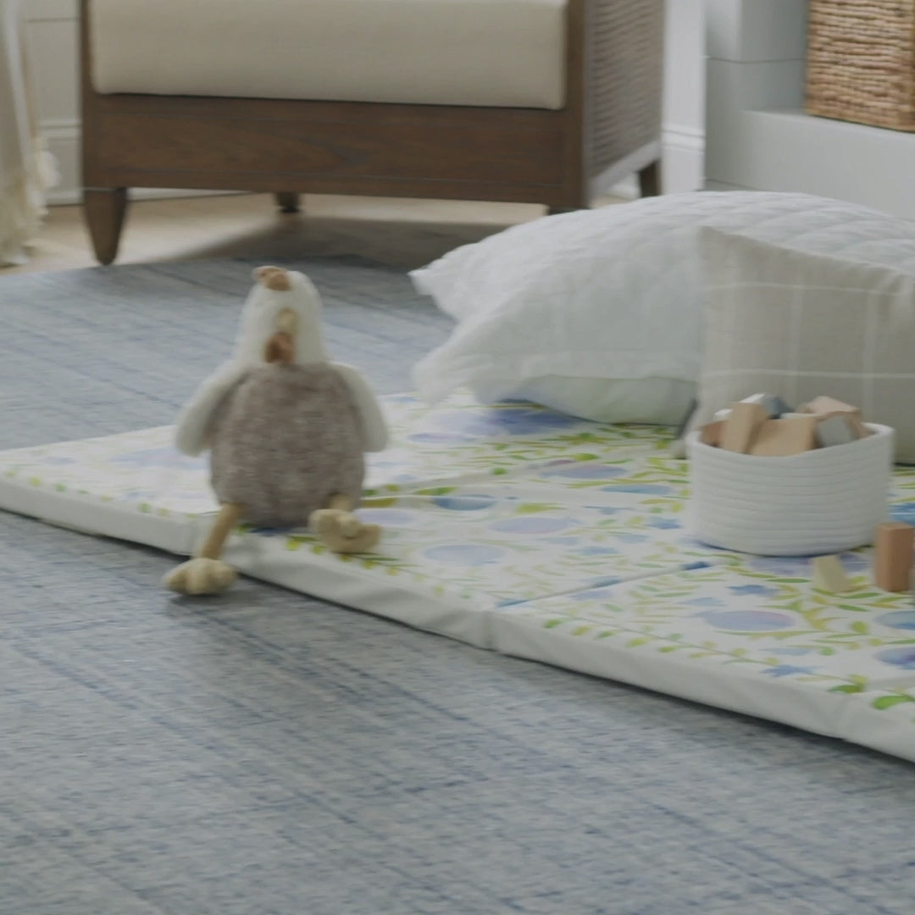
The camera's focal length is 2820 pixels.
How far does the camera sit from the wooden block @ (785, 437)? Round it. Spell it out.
Two hundred sixty-four centimetres.
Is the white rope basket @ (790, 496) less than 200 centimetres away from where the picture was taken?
No.
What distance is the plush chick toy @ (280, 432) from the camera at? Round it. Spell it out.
Two hundred sixty-eight centimetres.
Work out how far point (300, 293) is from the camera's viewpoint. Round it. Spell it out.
Two hundred sixty-nine centimetres.
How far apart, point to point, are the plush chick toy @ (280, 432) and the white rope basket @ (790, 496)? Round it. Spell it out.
Forty-nine centimetres.
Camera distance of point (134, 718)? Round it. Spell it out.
Two hundred thirty-eight centimetres.
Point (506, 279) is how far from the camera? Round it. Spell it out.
Three hundred fifteen centimetres.
